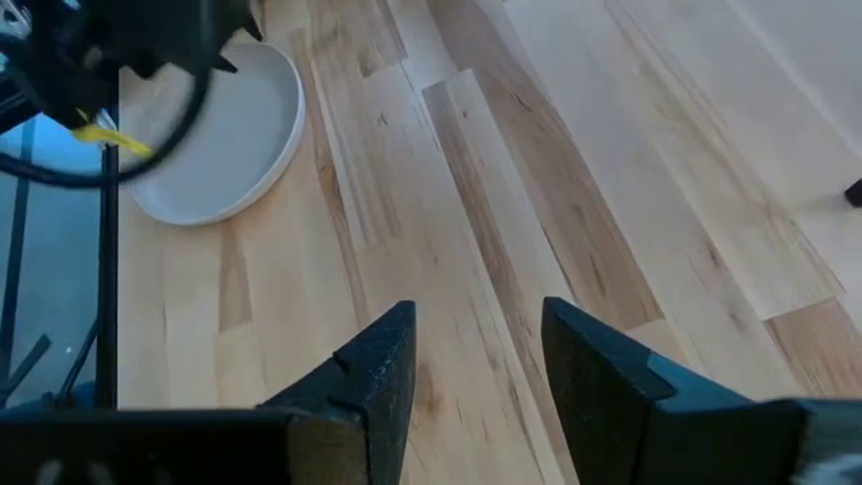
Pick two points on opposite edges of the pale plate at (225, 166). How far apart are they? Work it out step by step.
True span ≈ 17.9 cm
Edges: (177, 224), (288, 59)
Span in the image = √((288 − 177)² + (224 − 59)²) = 199 px
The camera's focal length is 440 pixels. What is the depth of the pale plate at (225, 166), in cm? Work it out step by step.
Depth = focal length × true span ÷ span in the image = 440 × 17.9 ÷ 199 = 39.6 cm
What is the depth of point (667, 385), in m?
0.06
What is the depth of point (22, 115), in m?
0.51
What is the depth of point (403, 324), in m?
0.09
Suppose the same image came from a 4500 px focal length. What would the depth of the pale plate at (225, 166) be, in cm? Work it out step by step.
Depth = focal length × true span ÷ span in the image = 4500 × 17.9 ÷ 199 = 404.8 cm
